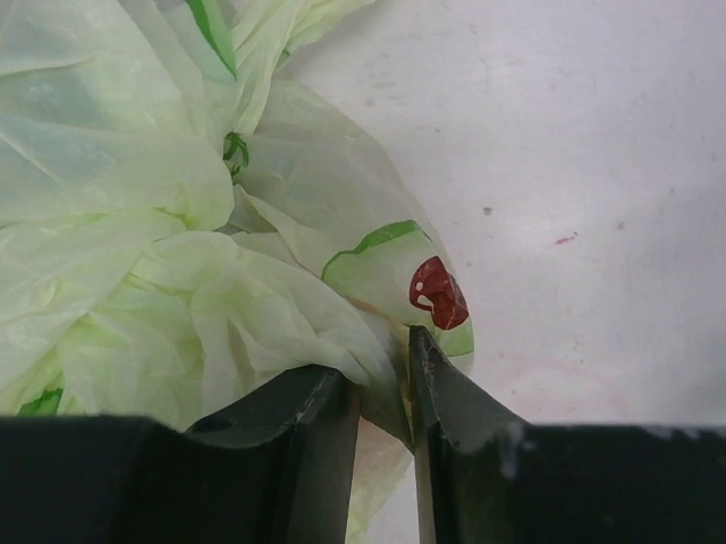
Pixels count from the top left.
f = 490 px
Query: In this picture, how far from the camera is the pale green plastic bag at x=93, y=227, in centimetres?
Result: roughly 17.0 centimetres
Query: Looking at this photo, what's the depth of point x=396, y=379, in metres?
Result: roughly 0.132 metres
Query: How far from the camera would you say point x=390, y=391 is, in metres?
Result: roughly 0.130 metres
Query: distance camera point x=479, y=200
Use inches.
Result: roughly 10.5 inches
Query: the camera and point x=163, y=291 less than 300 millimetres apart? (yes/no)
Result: yes
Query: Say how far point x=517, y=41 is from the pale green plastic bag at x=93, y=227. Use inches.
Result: roughly 8.6 inches
